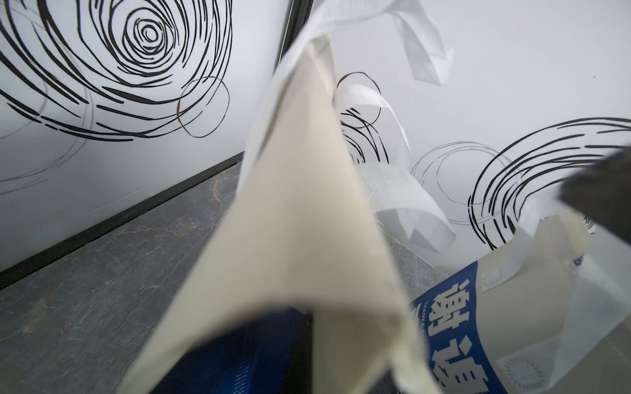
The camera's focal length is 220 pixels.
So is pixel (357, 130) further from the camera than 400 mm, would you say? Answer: yes
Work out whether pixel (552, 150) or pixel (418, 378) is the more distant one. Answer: pixel (552, 150)
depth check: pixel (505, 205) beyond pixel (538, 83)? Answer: yes
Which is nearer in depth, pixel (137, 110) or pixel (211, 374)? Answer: pixel (211, 374)
